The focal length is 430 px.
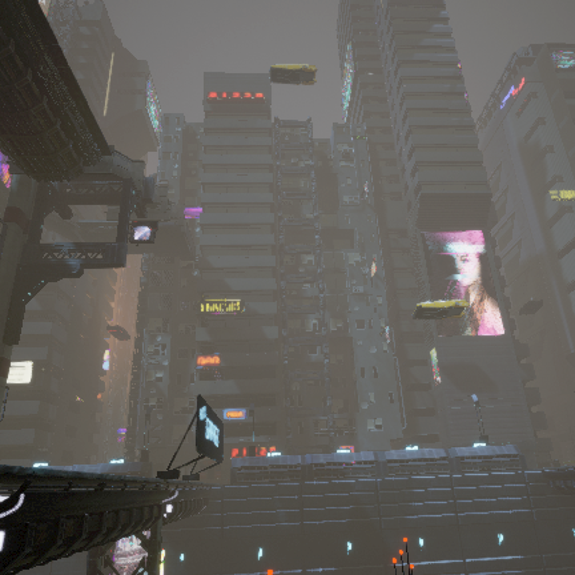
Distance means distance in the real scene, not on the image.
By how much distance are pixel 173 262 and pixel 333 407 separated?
26.3 meters

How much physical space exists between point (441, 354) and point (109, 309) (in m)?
49.1

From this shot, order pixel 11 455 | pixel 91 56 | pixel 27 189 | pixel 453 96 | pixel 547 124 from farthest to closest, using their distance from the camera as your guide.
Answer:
pixel 547 124 > pixel 91 56 > pixel 453 96 > pixel 11 455 > pixel 27 189

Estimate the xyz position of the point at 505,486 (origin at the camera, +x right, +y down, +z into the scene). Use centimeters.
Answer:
(1724, 1577, 3165)

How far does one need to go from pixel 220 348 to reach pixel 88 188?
21.1 metres

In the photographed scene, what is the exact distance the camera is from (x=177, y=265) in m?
53.6

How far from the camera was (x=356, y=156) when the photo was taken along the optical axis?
205 ft

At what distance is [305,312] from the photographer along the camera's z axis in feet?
162

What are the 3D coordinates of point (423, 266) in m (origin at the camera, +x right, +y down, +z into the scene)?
(17.01, -2.34, 53.04)

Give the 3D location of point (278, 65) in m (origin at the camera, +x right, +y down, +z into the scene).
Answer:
(-0.72, -20.37, 42.36)

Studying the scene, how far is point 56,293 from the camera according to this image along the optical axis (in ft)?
171

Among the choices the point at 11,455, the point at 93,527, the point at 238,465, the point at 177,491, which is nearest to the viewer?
the point at 93,527

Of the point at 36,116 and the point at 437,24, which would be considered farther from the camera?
the point at 437,24

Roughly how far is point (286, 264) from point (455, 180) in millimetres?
23929

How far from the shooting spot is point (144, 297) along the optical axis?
51.9m

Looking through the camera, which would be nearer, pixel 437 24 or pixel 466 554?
pixel 466 554

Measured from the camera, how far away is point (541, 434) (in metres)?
71.7

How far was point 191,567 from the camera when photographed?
28.9 m

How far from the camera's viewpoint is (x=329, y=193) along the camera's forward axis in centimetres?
6312

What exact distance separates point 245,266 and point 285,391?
15.4 metres

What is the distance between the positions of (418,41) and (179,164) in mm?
39468

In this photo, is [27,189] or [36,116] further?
[27,189]

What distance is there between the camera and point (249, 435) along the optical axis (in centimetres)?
4239
